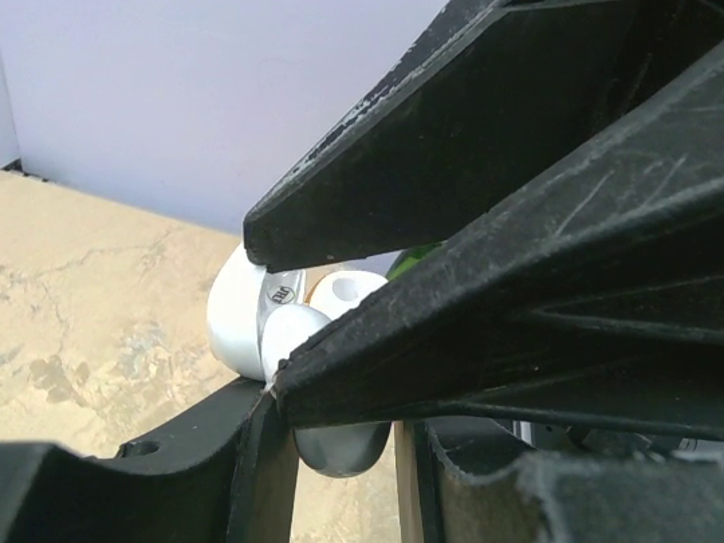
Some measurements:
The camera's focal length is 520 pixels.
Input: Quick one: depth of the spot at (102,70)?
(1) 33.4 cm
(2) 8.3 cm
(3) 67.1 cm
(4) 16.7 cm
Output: 3
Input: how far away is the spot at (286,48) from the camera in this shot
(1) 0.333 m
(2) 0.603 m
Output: 2
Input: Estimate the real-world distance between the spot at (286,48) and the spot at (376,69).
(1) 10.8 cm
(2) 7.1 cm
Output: 1
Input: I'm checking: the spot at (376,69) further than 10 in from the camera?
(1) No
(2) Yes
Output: 2
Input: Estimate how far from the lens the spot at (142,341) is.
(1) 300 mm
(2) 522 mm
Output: 2
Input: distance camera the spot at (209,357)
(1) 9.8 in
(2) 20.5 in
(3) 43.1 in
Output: 2
